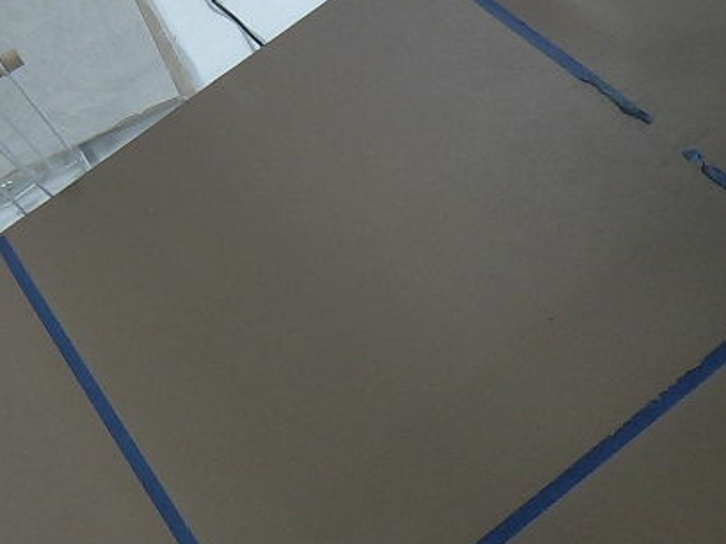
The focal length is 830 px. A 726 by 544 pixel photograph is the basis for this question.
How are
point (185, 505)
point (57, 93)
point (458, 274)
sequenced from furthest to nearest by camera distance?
point (57, 93)
point (458, 274)
point (185, 505)

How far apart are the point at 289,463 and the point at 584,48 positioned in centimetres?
36.0

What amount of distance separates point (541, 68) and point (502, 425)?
0.268 metres

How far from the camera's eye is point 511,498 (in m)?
0.472

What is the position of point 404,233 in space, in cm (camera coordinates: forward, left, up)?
(56.5, -2.8, 2.6)

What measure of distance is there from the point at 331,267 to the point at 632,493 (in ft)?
0.769

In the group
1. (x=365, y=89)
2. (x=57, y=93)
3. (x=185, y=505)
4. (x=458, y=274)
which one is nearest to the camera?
(x=185, y=505)

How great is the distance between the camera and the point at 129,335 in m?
0.561

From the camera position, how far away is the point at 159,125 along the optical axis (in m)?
0.645

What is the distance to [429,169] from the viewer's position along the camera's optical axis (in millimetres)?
586

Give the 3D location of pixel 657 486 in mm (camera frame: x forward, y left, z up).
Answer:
(463, -163, -119)

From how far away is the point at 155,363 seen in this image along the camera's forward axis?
548 millimetres

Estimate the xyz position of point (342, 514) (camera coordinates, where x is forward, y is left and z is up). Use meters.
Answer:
(0.482, 0.012, -0.144)

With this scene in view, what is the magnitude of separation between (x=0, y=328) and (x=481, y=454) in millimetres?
350

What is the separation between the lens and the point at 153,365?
548 millimetres

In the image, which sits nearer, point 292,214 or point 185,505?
point 185,505

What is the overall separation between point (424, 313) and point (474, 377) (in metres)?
0.054

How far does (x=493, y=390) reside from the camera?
1.652ft

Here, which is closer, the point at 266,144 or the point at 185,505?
the point at 185,505

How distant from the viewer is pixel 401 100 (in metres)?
0.618

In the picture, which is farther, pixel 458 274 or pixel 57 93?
pixel 57 93

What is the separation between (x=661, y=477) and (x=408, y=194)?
0.243 meters

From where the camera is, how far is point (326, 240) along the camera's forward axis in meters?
0.573
